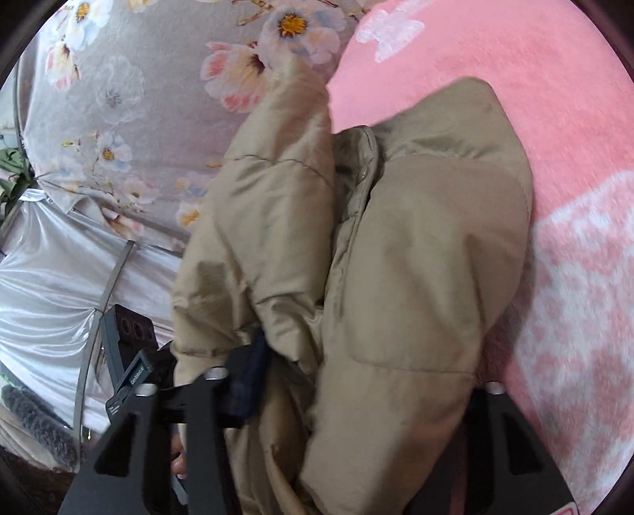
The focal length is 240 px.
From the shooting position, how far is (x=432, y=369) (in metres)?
0.062

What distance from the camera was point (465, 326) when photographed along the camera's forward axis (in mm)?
63

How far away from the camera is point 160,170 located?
0.624 m

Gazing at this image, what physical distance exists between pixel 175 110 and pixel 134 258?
1.993 feet

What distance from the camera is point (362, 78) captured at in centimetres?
29.4

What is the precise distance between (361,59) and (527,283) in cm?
45.6

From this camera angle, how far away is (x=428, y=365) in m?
0.062

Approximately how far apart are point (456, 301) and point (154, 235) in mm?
1004

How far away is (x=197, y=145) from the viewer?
1.893 ft

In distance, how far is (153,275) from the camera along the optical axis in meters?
0.800

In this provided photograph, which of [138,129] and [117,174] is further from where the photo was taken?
[117,174]

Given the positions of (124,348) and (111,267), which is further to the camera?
(111,267)

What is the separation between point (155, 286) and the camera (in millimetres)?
787

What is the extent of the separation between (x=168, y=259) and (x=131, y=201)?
28.7 cm

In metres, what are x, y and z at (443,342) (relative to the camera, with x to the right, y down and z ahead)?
(0.037, 0.023, 0.063)

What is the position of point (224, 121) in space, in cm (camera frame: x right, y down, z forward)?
(-24.3, -37.4, 52.6)

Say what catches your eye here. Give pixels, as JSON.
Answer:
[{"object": "pink blanket", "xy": [554, 119]}]

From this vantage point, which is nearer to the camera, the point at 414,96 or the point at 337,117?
the point at 414,96
